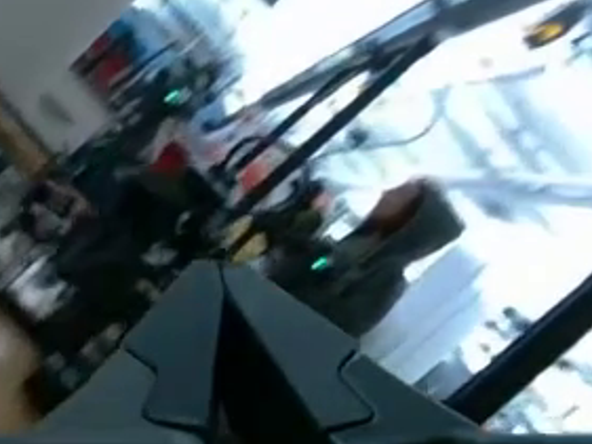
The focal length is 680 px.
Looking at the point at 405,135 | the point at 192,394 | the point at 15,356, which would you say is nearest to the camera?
the point at 192,394

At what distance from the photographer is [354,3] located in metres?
3.858

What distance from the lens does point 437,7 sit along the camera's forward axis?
243.1cm

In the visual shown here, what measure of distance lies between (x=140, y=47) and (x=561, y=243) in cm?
271.5

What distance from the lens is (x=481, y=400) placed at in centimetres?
82.0

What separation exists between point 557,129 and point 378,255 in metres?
1.703

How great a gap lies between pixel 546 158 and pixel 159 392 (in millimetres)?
4364

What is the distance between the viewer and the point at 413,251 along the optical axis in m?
2.728

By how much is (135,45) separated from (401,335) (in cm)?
233.4

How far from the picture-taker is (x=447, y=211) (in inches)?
110.22

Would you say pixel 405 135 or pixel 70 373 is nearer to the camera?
pixel 70 373

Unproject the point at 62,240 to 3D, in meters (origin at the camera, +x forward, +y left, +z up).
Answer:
(0.590, 0.210, -0.018)

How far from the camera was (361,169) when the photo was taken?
4180 mm

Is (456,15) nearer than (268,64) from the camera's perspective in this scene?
Yes

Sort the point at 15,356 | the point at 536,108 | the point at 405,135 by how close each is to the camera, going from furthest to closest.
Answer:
the point at 405,135 > the point at 536,108 > the point at 15,356

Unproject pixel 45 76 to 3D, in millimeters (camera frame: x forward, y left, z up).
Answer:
(618, 239, 139)

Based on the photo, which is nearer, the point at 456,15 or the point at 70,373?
the point at 70,373

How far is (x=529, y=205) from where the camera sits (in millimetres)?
4348

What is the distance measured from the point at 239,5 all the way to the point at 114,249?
12.633 ft

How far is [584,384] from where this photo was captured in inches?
153.52

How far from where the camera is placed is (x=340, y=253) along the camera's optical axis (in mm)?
2578

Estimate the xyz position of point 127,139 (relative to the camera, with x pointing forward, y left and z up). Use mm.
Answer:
(2039, 518, 252)

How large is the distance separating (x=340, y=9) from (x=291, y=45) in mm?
374
